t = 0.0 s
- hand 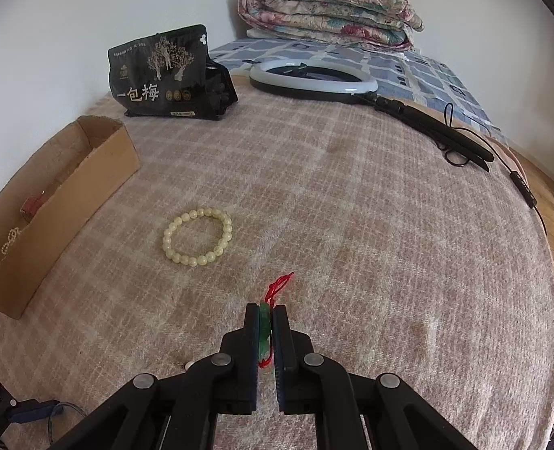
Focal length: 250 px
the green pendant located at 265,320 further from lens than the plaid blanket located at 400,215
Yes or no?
no
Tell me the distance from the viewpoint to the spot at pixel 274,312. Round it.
roughly 11 centimeters
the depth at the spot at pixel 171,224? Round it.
roughly 21 centimeters
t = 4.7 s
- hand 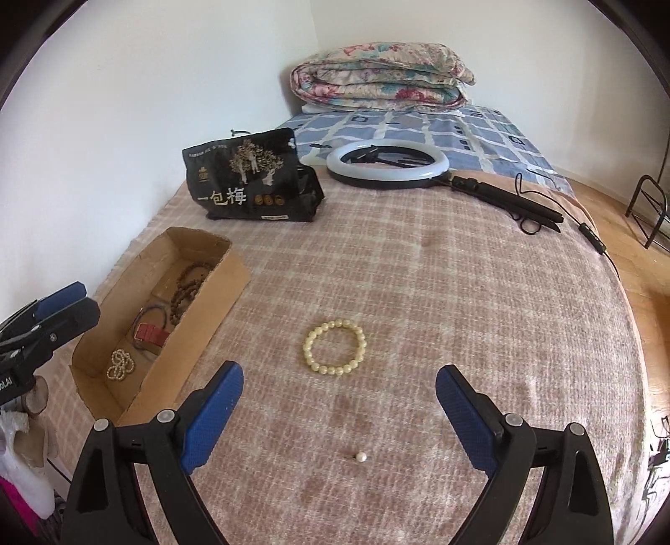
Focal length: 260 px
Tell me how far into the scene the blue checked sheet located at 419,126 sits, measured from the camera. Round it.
roughly 70 centimeters
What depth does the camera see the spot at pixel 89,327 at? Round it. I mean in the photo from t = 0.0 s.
roughly 15 centimeters
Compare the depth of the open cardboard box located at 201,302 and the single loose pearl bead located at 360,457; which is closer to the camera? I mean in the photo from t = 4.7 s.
the single loose pearl bead
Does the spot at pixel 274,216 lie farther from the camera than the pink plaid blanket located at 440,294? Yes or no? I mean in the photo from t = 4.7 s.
yes
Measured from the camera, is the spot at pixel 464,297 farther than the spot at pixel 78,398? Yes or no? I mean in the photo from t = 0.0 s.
yes
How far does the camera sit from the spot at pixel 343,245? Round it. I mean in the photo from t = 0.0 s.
roughly 20 centimeters
